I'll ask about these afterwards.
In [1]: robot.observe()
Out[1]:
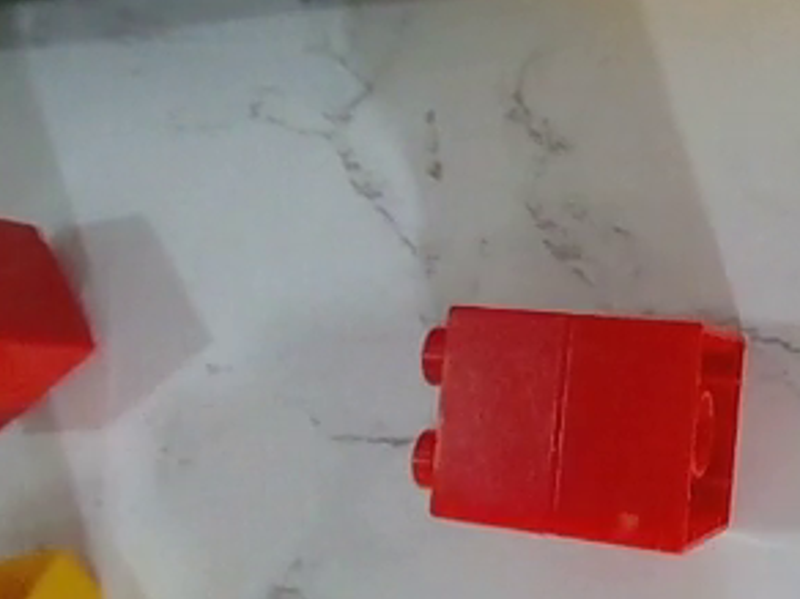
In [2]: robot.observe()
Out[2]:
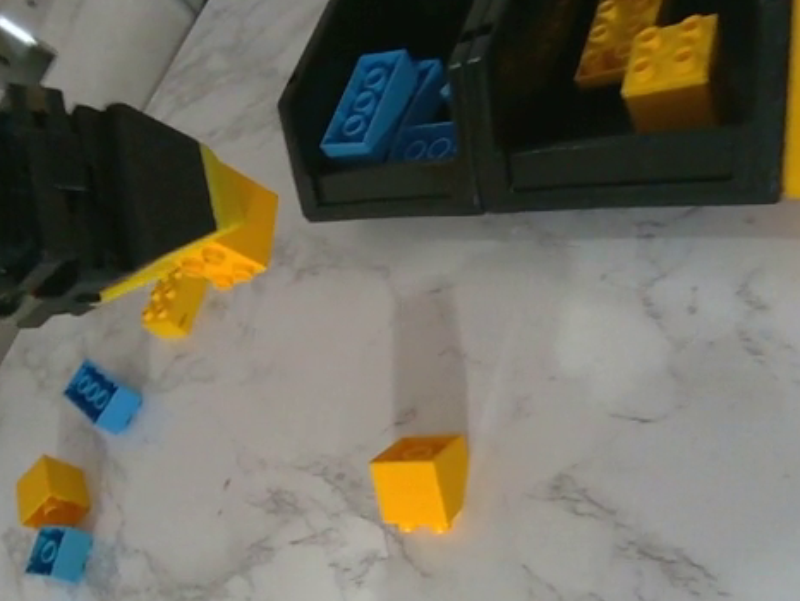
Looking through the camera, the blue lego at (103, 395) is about 45.7 centimetres away.
